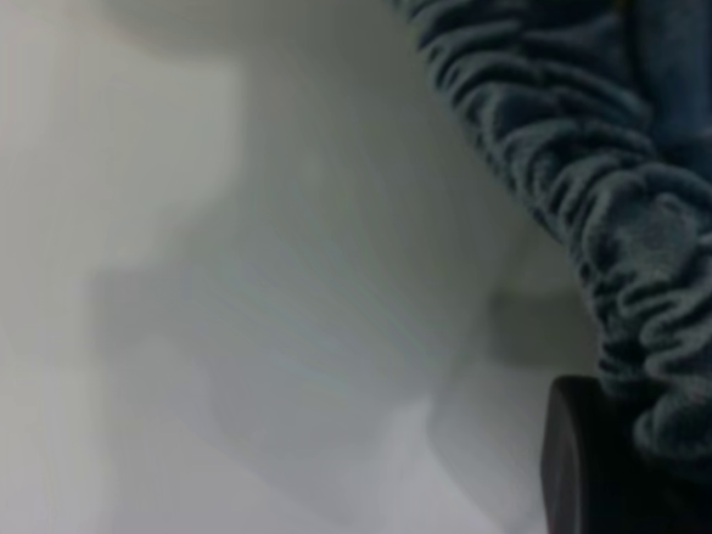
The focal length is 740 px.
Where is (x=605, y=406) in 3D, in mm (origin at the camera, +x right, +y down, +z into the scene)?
(38, 21, 115)

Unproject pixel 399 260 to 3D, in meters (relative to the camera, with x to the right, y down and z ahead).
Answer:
(0.012, -0.002, 0.204)

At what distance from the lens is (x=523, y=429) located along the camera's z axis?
22.2 centimetres

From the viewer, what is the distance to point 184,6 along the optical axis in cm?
18.0

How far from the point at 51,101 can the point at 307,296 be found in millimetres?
80

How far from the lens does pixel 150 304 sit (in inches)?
7.82

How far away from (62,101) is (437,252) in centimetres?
10.3

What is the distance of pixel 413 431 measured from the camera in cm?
21.9

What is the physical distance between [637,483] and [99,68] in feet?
0.494

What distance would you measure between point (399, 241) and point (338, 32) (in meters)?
0.057

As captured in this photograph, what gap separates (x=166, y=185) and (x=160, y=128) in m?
0.014

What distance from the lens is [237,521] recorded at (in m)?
0.220

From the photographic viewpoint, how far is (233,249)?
0.648 feet

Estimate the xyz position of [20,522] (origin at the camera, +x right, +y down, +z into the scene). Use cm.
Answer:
(-9.4, 7.2, 21.0)

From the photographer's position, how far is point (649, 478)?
3.83 inches

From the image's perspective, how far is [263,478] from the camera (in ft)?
0.712

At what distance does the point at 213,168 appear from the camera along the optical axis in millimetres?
191

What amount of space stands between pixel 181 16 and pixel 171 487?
128 millimetres
